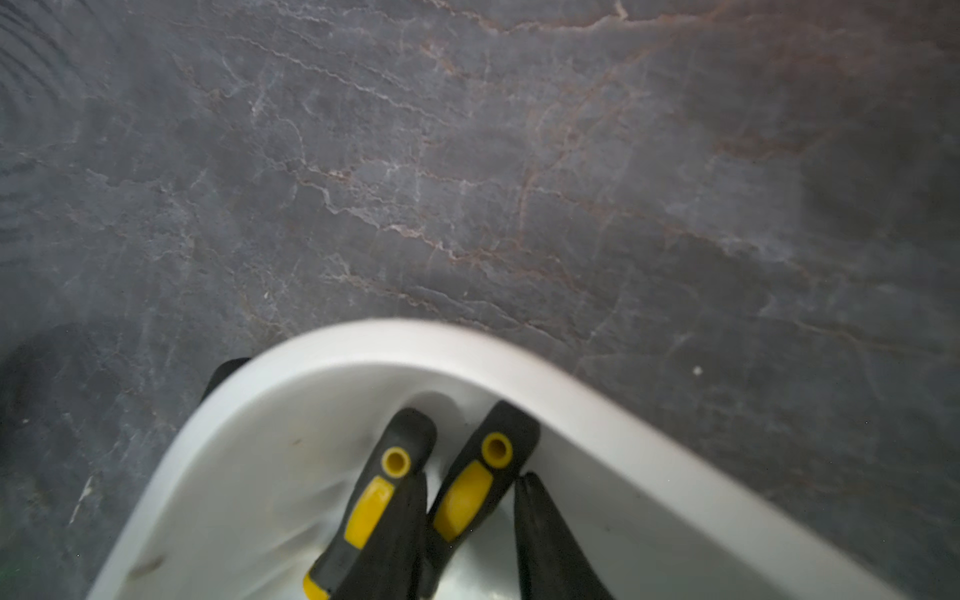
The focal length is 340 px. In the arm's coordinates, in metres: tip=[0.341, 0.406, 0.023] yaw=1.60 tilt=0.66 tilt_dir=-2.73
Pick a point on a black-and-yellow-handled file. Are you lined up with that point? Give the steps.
Black-and-yellow-handled file: pixel (498, 448)
Where the gripper would land if it went straight down: (472, 489)
Offset right in the picture ≈ 0.008 m
Offset up in the picture ≈ 0.012 m
Picture right, in the arm's axes = (cos(yaw), sin(yaw)) = (cos(1.60), sin(1.60)) = (-0.029, 1.000)
Picture up, in the arm's axes = (-sin(yaw), cos(yaw)) = (-1.000, -0.029)
Move = offset right × picture right + offset up × picture up = 0.008 × (-0.029, 1.000) + 0.012 × (-1.000, -0.029) = (-0.012, 0.008) m
Goal = tip + move = (0.341, 0.406) + (-0.012, 0.008) = (0.329, 0.414) m
Length of the move = √((-0.012)² + 0.008²) = 0.014 m
Lined up (within 0.02 m)? 0.014 < 0.02, so yes
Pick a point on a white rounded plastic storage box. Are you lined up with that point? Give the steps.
White rounded plastic storage box: pixel (238, 513)
Where the gripper would land if it went straight down: (472, 489)
Offset right in the picture ≈ -0.041 m
Offset up in the picture ≈ 0.003 m
Picture right, in the arm's axes = (cos(yaw), sin(yaw)) = (cos(1.60), sin(1.60)) = (-0.029, 1.000)
Picture up, in the arm's axes = (-sin(yaw), cos(yaw)) = (-1.000, -0.029)
Move = offset right × picture right + offset up × picture up = -0.041 × (-0.029, 1.000) + 0.003 × (-1.000, -0.029) = (-0.002, -0.041) m
Goal = tip + move = (0.341, 0.406) + (-0.002, -0.041) = (0.339, 0.365) m
Length of the move = √((-0.002)² + (-0.041)²) = 0.041 m
Lined up (within 0.02 m)? 0.041 ≥ 0.02, so no
